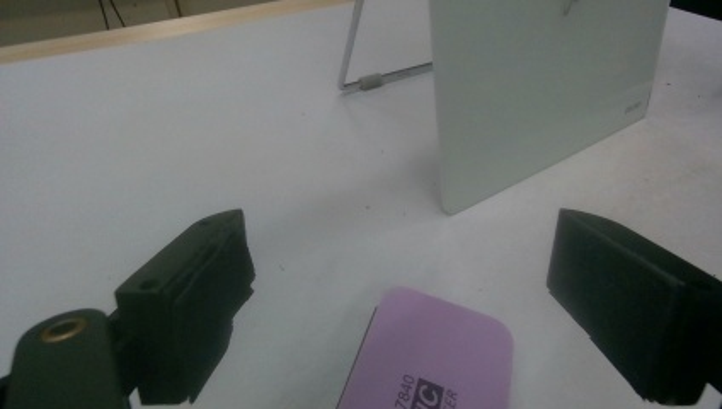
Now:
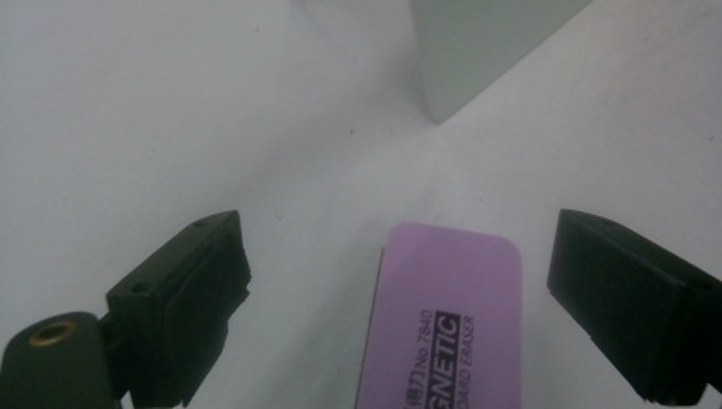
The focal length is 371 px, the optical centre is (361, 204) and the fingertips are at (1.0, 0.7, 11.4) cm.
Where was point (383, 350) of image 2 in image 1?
[357, 408]
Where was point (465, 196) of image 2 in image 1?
[465, 284]
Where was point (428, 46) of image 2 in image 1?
[447, 143]
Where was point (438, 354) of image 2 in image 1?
out of view
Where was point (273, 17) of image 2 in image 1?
[317, 107]
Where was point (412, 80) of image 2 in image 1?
[430, 176]
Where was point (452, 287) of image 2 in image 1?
[439, 357]
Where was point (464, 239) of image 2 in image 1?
[457, 313]
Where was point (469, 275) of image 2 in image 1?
[458, 348]
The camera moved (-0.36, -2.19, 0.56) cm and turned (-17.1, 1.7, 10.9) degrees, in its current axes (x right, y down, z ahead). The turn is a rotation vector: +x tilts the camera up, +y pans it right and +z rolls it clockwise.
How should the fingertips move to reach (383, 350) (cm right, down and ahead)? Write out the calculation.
In image 1: (357, 408)
Lens distortion: small
Without the rotation = (357, 408) rotated by (17.1, -1.7, -10.9) degrees = (372, 280)
Shift in y = 280 - 350 = -70 px
Pixels from centre = 280 - 204 = 76 px
Depth = (focal length * move down - pixels from centre * move ahead) / shift = (371 * (-2.19) - 76 * 0.56) / (-70) = (-812.49 - 42.56) / (-70) = -855.05 / (-70) = 12.2 cm
Right of the camera = (x - centre x) * depth / focal length = (383 - 361) * 12.2 / 371 = 0.7 cm
Down from the camera = (y - centre y) * depth / focal length = (350 - 204) * 12.2 / 371 = 4.8 cm
Offset = (right, down, depth) - fingertips = (0.7, 4.8, 12.2) - (1.0, 0.7, 11.4) = (-0.3, 4.1, 0.8) cm
Is that point where the fingertips would close? no
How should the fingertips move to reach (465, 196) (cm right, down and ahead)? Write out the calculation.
In image 1: (465, 284)
Lens distortion: small
Without the rotation = (465, 284) rotated by (17.1, -1.7, -10.9) degrees = (455, 153)
Shift in y = 153 - 196 = -43 px
Pixels from centre = 153 - 204 = -51 px
Depth = (focal length * move down - pixels from centre * move ahead) / shift = (371 * (-2.19) - (-51) * 0.56) / (-43) = (-812.49 - (-28.56)) / (-43) = -783.93 / (-43) = 18.2 cm
Right of the camera = (x - centre x) * depth / focal length = (465 - 361) * 18.2 / 371 = 5.1 cm
Down from the camera = (y - centre y) * depth / focal length = (196 - 204) * 18.2 / 371 = -0.4 cm
Offset = (right, down, depth) - fingertips = (5.1, -0.4, 18.2) - (1.0, 0.7, 11.4) = (4.1, -1.1, 6.8) cm
Is that point where the fingertips would close? no
